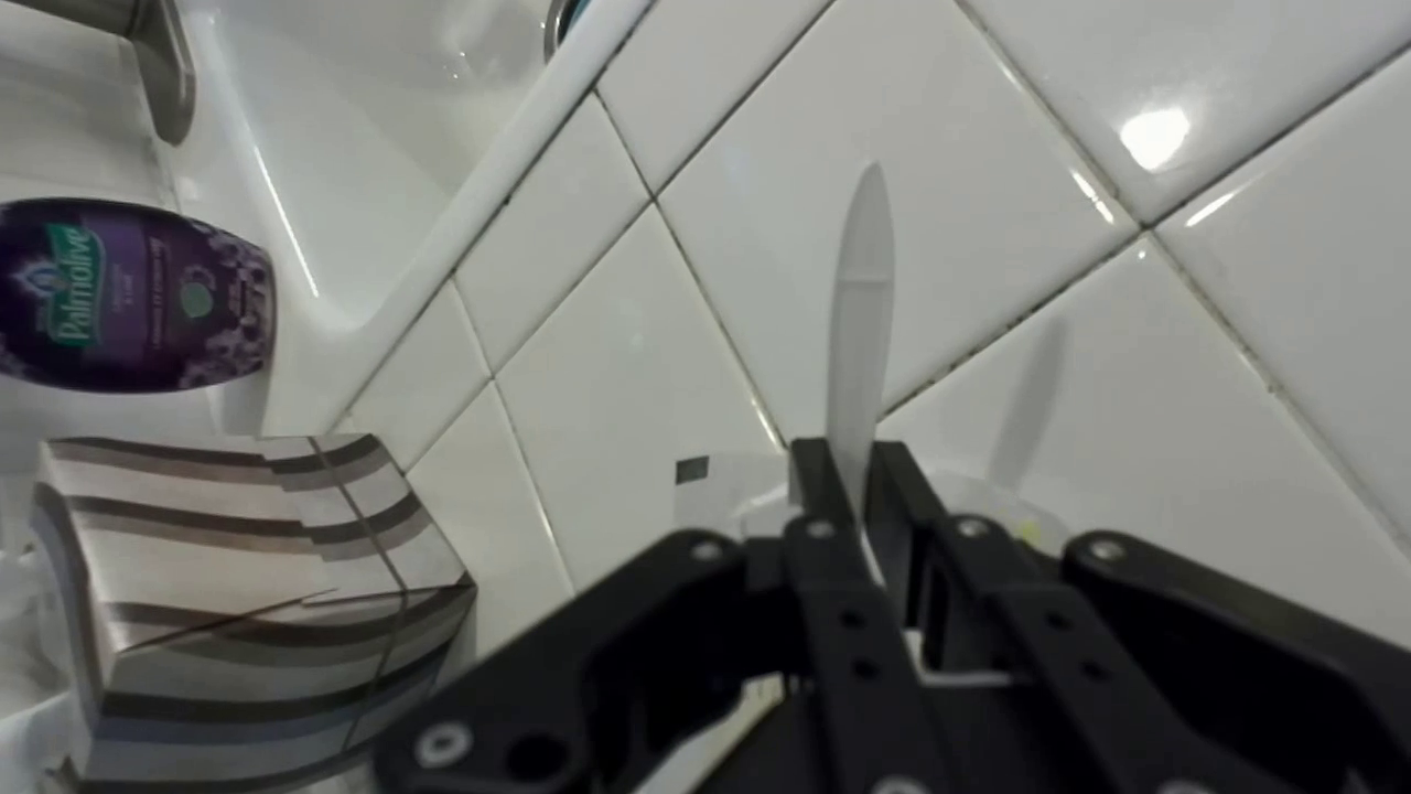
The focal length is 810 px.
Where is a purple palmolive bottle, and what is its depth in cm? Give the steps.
Pixel: (132, 296)
Edge pixels: (137, 204), (137, 393)
Size in pixels = 393 − 204 = 189 px
Real size ≈ 10.2 cm
Distance from the camera = focal length × real size / size in pixels = 810 × 10.2 / 189 = 43.7 cm
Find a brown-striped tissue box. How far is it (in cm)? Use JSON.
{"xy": [243, 618], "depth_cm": 28.1}
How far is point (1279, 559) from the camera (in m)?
0.172
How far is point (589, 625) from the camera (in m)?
0.102
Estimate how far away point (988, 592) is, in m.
0.105
